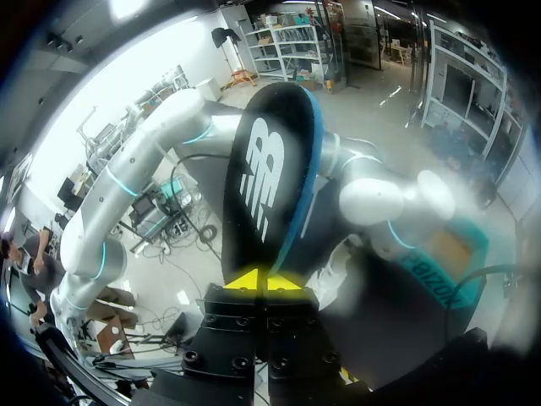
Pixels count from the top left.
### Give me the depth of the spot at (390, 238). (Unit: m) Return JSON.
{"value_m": 0.27}

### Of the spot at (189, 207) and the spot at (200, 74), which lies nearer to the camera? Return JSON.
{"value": "spot at (189, 207)"}

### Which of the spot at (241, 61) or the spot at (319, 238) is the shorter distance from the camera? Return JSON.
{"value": "spot at (319, 238)"}

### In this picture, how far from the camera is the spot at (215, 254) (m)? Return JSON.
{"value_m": 1.60}

